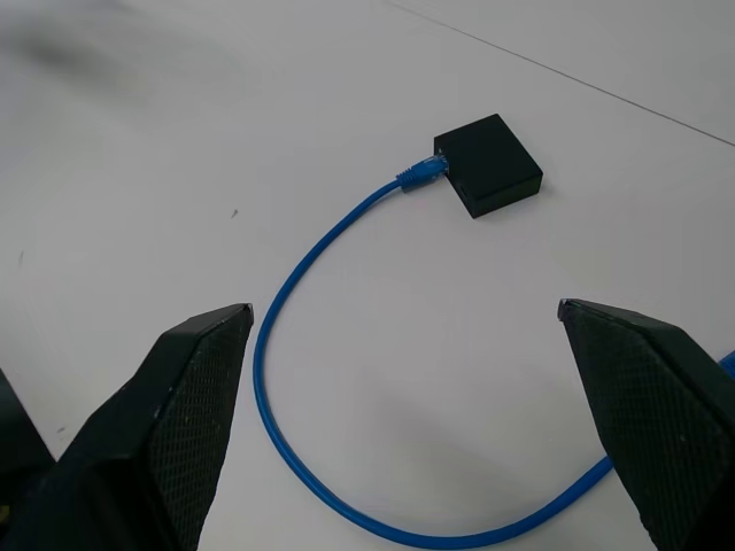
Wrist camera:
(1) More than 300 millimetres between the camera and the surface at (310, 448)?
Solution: nope
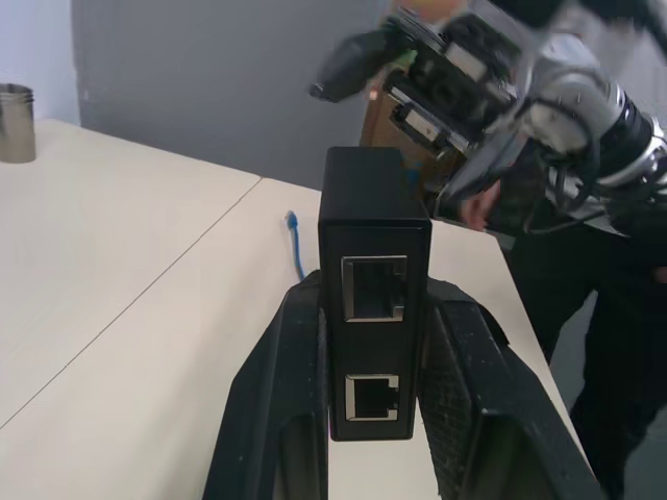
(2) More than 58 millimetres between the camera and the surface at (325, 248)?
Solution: yep
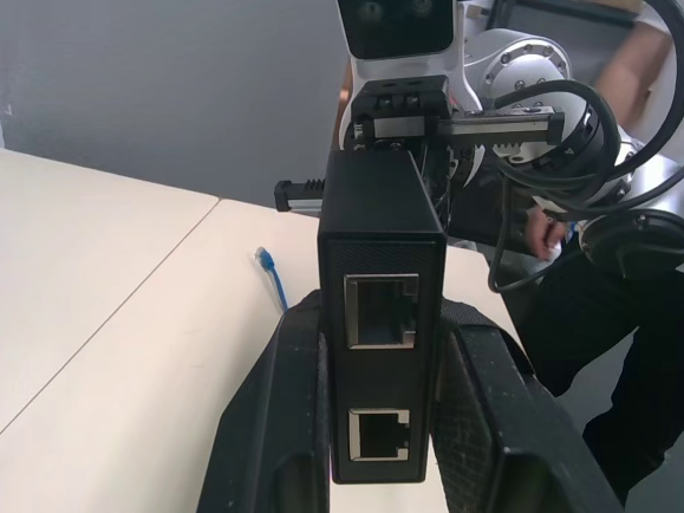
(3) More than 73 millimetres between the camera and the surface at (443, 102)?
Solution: yep
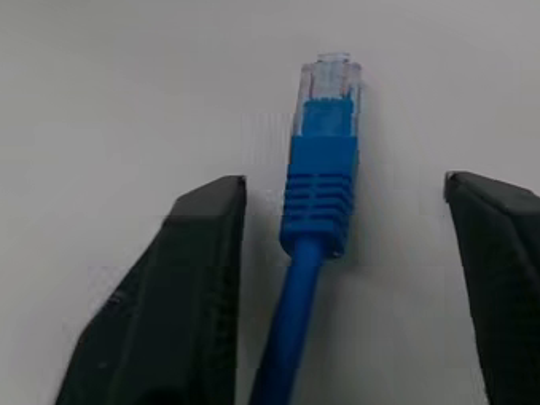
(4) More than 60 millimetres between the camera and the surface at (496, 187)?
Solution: yep
